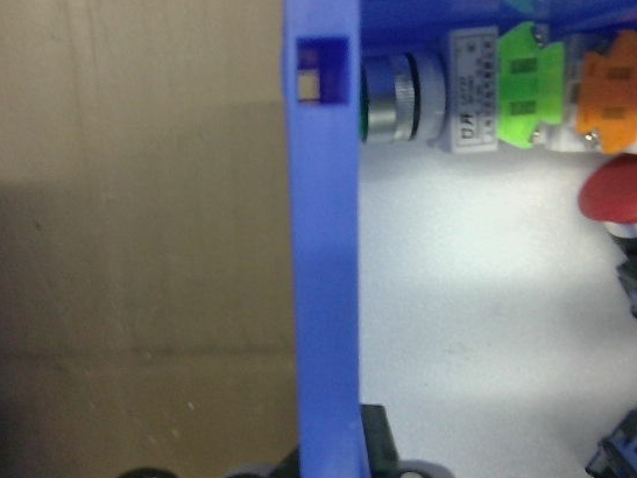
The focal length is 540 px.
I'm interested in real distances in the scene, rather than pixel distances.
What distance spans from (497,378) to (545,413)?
3.6 cm

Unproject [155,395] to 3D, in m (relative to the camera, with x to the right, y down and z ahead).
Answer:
(-0.091, 0.087, 0.298)

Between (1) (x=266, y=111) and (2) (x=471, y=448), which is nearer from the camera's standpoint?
(1) (x=266, y=111)

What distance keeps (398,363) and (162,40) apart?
203mm

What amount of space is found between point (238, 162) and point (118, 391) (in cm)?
14.4

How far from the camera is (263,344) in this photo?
0.29m

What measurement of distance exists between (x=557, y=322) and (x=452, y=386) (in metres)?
0.07

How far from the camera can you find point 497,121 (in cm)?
23.1

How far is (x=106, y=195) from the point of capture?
10.63 inches

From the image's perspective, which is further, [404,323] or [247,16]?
[404,323]

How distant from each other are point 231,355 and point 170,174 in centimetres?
10.2

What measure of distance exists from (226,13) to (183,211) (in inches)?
3.83

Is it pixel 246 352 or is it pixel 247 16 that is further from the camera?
pixel 246 352

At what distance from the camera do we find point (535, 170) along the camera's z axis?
10.73 inches

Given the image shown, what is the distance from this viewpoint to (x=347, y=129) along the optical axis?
8.3 centimetres

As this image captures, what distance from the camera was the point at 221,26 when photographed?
252 millimetres

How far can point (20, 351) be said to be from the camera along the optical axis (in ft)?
0.95

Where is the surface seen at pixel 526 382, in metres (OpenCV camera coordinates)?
(0.115, 0.080, 0.300)

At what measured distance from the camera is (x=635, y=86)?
0.22 metres

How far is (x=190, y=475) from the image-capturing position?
31.0cm

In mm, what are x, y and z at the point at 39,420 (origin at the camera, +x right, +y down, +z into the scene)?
(-157, 102, 299)
